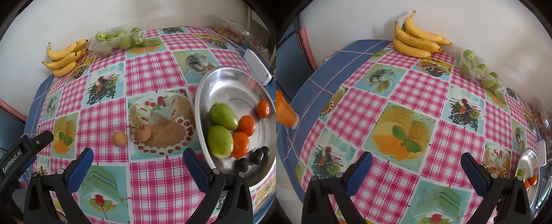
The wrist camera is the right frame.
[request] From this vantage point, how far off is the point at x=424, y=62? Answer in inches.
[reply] 12.5in
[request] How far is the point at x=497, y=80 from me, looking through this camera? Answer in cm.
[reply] 24.5cm
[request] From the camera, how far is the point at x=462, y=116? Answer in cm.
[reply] 23.4cm
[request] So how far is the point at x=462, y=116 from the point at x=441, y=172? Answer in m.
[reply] 0.137m
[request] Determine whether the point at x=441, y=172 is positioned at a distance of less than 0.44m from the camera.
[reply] Yes
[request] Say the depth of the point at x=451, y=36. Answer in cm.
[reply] 29.9cm
